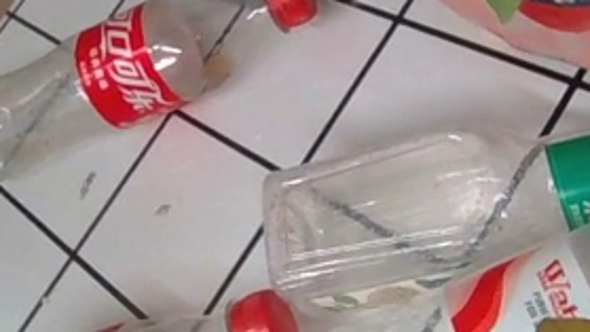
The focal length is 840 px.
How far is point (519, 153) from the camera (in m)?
0.338
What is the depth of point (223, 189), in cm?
44.2
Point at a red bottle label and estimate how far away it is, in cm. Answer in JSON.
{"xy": [127, 89], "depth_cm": 45.0}
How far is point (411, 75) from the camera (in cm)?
41.6
